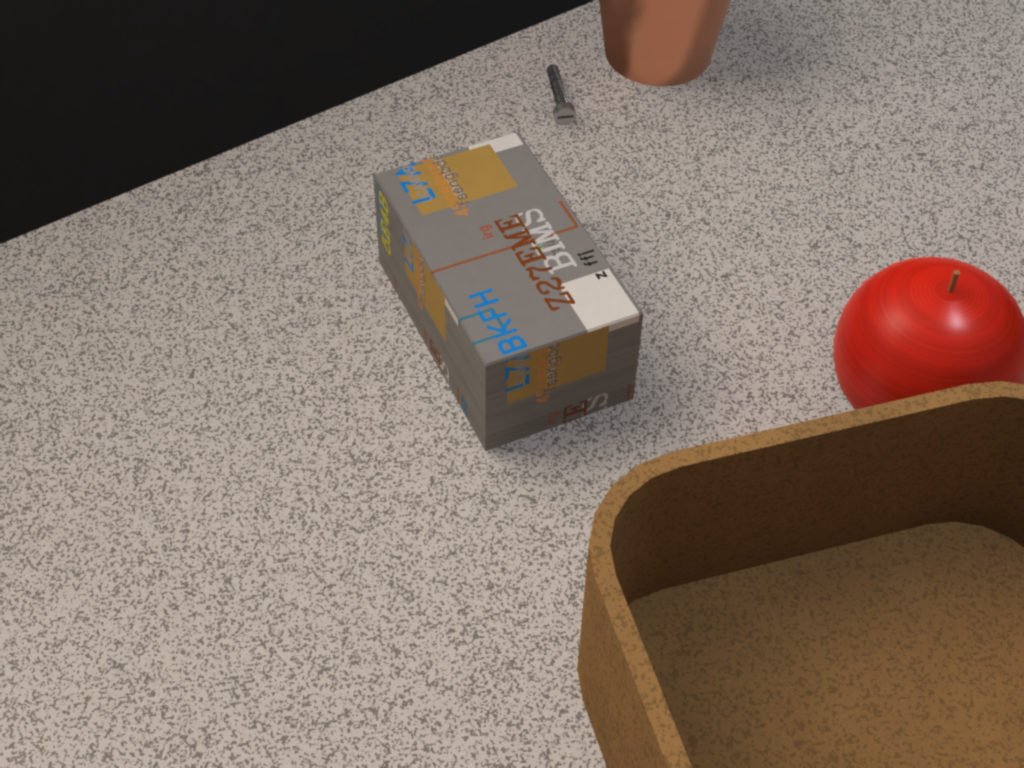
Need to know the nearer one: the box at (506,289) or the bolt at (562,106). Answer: the box
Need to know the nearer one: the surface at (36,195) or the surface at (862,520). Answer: the surface at (862,520)
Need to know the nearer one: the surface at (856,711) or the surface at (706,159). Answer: the surface at (856,711)
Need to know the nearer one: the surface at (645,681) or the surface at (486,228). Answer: the surface at (645,681)
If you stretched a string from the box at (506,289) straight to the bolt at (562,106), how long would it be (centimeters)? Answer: 17.0 centimeters
